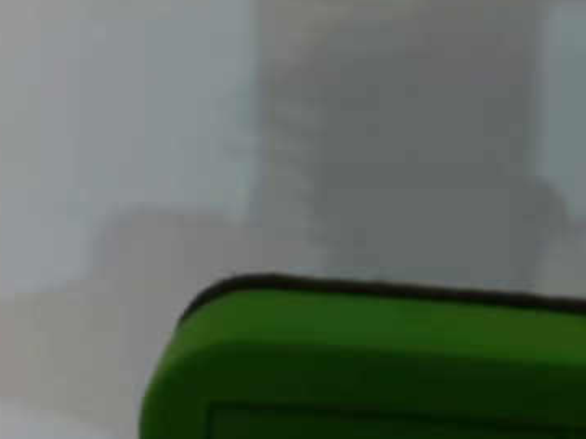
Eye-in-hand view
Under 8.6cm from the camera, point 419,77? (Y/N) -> N
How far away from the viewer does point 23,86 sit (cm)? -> Around 20.6cm
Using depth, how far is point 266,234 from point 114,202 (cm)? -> Around 3.2cm
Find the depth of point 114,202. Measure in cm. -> Around 21.1cm
